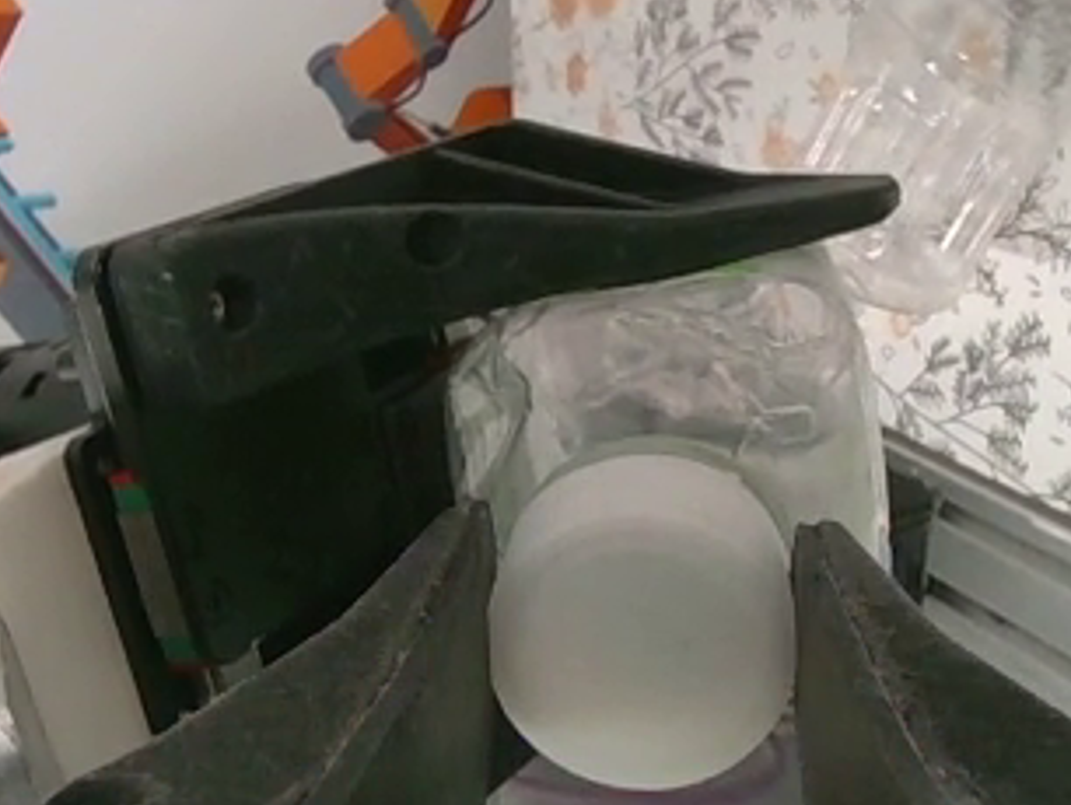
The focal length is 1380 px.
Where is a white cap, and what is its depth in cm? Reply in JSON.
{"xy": [642, 621], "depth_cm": 14.5}
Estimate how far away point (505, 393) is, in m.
0.20
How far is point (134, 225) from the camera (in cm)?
71.3
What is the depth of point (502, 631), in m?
0.15
